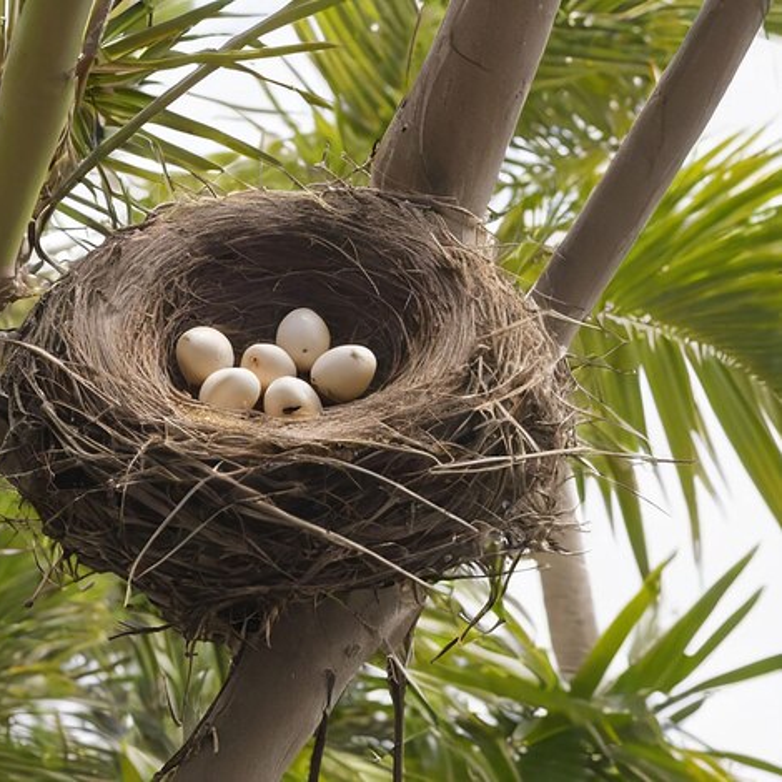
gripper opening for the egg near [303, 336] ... 2.5 centimetres.
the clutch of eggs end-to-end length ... 9.0 centimetres.
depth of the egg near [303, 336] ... 104.5 centimetres.
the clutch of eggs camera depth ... 103.4 centimetres.
